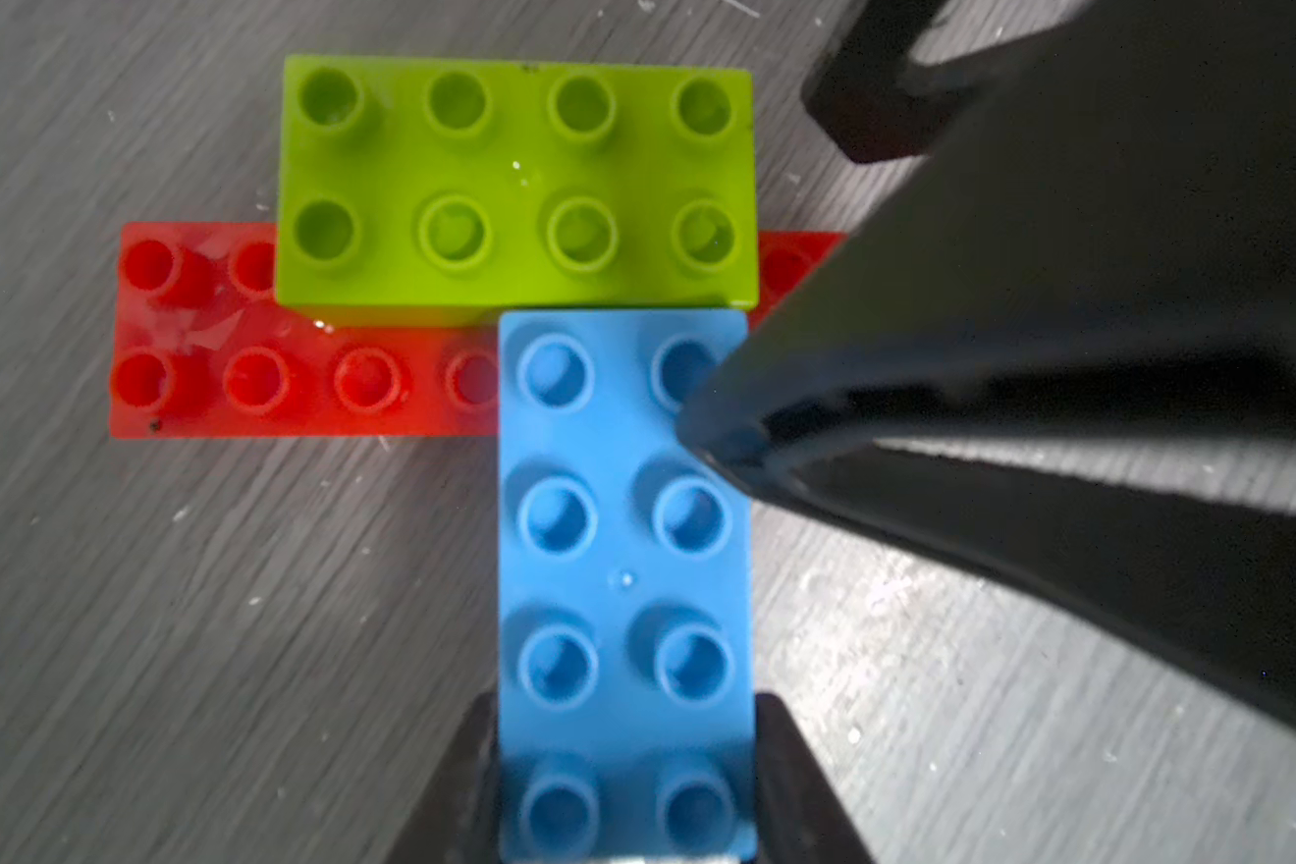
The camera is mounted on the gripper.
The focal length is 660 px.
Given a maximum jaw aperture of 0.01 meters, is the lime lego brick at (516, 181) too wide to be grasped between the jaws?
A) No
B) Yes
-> B
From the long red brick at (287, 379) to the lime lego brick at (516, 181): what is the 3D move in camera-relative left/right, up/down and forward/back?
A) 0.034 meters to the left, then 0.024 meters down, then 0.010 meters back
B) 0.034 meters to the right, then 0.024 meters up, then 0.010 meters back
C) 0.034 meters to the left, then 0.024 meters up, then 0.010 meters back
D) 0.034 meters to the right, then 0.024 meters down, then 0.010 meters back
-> B
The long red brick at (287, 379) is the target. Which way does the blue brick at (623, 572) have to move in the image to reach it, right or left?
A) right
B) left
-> B
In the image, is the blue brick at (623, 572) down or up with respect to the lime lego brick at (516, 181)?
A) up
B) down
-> B
